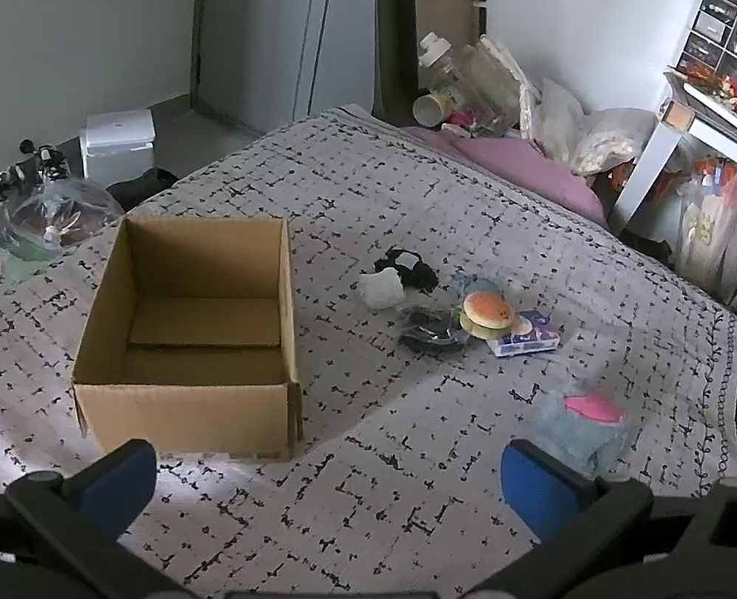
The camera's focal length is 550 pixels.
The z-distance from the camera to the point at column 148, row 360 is 44.3 cm.
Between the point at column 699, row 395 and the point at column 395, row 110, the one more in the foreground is the point at column 699, row 395.
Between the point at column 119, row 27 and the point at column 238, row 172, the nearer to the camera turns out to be the point at column 238, row 172.
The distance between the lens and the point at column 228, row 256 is 48.6 cm.
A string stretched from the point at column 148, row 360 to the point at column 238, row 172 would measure 31.1 cm.
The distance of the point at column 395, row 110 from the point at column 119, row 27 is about 94.0 cm.
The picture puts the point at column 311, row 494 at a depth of 38.1 cm.
